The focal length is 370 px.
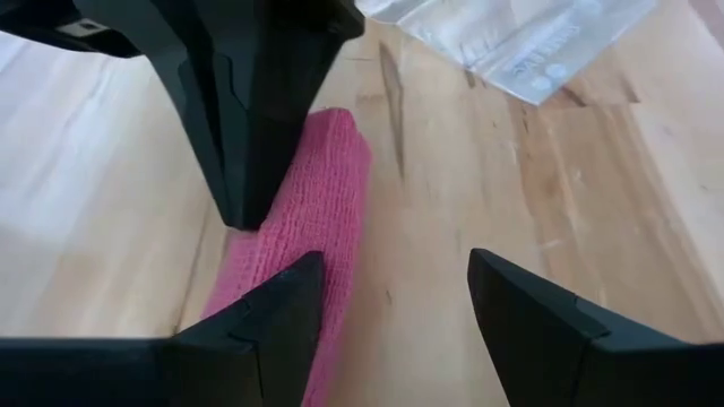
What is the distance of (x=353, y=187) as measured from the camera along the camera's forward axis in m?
0.121

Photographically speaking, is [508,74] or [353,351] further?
[508,74]

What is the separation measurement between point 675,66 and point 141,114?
0.279 metres

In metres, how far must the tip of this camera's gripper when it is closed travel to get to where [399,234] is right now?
0.038

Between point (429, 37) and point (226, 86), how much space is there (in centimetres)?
14.4

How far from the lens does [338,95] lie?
0.636 ft

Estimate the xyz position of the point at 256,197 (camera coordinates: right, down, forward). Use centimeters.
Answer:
(-3.3, -0.3, 11.1)

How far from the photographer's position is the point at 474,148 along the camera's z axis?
6.43 inches

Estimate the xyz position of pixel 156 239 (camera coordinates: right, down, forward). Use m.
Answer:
(-0.093, 0.015, 0.164)

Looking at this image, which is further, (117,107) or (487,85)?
(117,107)

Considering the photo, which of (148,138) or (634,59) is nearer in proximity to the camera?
(634,59)

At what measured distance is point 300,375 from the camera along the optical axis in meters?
0.081

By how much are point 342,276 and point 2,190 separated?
0.679ft

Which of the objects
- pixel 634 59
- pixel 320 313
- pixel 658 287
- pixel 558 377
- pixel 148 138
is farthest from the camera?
pixel 148 138

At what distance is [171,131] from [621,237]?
0.217m

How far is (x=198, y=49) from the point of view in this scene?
4.17 inches

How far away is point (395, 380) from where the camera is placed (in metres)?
0.120

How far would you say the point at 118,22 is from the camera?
10.3cm

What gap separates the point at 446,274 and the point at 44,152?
23.1 centimetres

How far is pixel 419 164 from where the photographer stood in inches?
6.43

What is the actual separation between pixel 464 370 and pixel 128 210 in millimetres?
164

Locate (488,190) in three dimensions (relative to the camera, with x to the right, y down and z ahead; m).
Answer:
(0.051, -0.007, 0.151)

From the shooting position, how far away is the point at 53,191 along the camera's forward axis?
189 mm

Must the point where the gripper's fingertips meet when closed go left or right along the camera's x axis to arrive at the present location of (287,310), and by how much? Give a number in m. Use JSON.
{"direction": "left", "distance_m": 0.025}

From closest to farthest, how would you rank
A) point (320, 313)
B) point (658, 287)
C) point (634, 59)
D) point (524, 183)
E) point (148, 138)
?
1. point (320, 313)
2. point (658, 287)
3. point (524, 183)
4. point (634, 59)
5. point (148, 138)

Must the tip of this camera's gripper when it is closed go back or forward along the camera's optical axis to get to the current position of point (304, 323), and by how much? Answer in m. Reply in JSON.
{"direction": "back", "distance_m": 0.026}

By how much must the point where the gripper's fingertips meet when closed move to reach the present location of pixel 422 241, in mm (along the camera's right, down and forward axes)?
(12, -6, 34)
